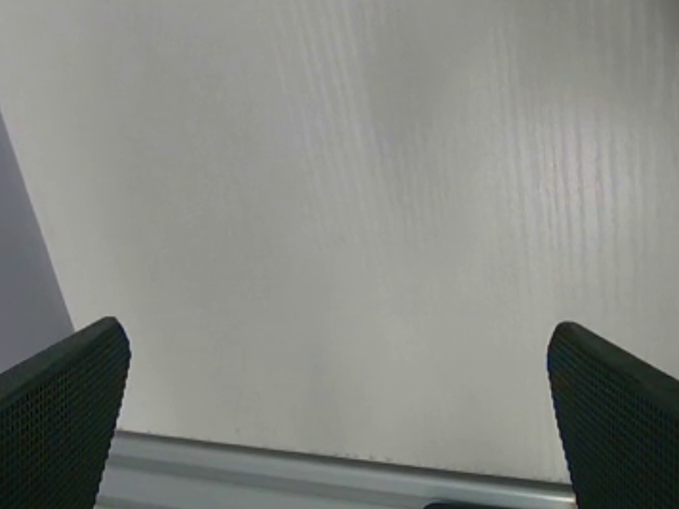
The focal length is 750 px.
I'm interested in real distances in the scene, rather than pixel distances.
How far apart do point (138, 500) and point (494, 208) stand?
9.85 inches

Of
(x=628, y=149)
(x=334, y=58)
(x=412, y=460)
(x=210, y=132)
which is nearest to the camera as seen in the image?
(x=628, y=149)

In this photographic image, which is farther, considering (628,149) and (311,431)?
(311,431)

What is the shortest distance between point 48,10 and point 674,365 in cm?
25.9

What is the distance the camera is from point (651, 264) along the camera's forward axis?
23.5 cm

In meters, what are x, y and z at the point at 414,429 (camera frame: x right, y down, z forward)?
(0.030, 0.070, 0.300)

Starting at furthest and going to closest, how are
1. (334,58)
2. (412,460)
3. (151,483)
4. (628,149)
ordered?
(151,483) → (412,460) → (334,58) → (628,149)

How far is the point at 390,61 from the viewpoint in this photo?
0.780ft

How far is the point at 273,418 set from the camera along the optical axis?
32.7cm

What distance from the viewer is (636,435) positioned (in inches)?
4.13

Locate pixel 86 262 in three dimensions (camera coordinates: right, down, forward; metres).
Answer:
(-0.112, 0.003, 0.329)

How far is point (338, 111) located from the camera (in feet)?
0.827

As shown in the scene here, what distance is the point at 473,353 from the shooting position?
0.900ft

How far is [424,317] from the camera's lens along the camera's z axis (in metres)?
0.276

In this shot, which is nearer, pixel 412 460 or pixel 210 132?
pixel 210 132

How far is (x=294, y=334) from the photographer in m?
0.303

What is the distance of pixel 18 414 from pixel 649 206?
0.192 m

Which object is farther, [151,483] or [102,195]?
[151,483]

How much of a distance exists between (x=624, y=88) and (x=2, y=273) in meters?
0.301

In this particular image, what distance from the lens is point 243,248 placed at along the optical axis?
0.293 meters

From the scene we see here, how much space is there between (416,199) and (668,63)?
0.089m

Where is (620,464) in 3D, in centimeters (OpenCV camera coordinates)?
(4.2, 3.1, 11.1)

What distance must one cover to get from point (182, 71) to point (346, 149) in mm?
68
